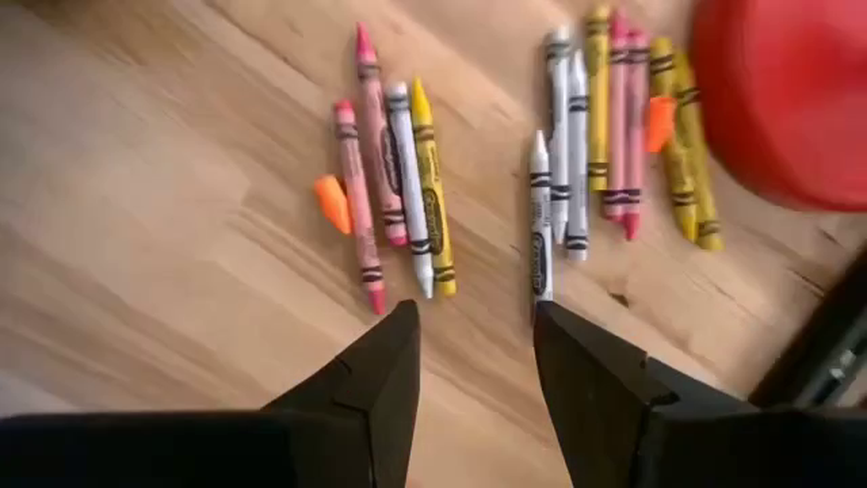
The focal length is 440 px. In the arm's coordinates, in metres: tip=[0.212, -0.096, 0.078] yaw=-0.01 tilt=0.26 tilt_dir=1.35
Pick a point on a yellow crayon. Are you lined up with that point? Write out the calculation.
Yellow crayon: at (423, 121)
Where the gripper would land: (454, 265)
Gap right in the image ≈ -0.014 m
Gap up in the image ≈ 0.062 m
Image right, in the arm's axes = (cos(yaw), sin(yaw)) = (cos(-0.01), sin(-0.01)) = (1.000, -0.010)
Image up, in the arm's axes = (-sin(yaw), cos(yaw)) = (0.010, 1.000)
Move = gap right * image right + gap up * image up = -0.014 * (1.000, -0.010) + 0.062 * (0.010, 1.000) = (-0.013, 0.062) m
New position = tip + move = (0.212, -0.096) + (-0.013, 0.062) = (0.199, -0.034) m
Length of the move = sqrt((-0.013)^2 + 0.062^2) = 0.063 m
Lined up (within 0.02 m)? 0.063 >= 0.02, so no
